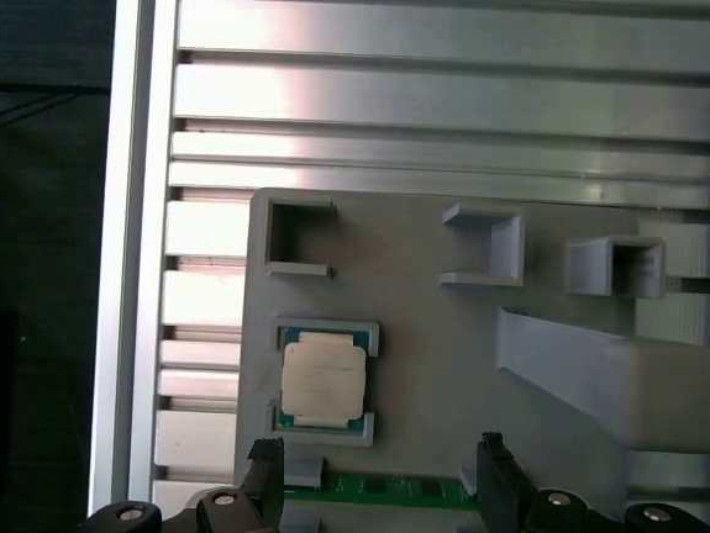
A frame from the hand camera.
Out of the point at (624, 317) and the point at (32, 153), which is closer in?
point at (624, 317)

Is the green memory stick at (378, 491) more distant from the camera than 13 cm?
Yes.

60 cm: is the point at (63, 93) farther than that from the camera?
Yes.

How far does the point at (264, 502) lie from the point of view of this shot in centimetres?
11.5

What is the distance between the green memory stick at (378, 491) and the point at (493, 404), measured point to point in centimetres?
7.8

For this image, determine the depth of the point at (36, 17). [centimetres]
116.1

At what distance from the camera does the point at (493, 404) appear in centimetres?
27.1

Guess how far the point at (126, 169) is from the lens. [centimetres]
27.8

